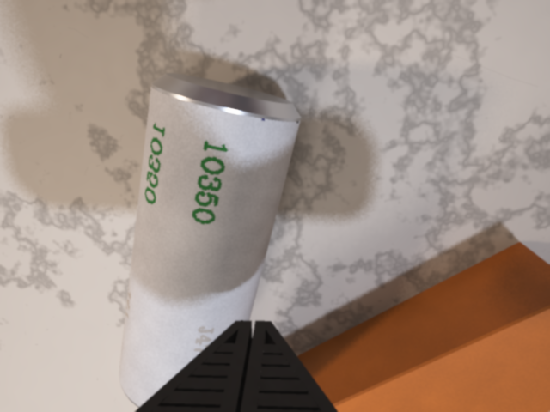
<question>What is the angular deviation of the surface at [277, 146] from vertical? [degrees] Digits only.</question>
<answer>36</answer>
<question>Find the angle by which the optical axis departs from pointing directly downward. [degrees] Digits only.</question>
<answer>20</answer>
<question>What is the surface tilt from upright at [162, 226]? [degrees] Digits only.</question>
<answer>69</answer>
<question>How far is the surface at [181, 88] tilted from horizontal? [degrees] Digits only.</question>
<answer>50</answer>
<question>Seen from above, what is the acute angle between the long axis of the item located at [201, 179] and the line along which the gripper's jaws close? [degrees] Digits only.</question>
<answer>77</answer>
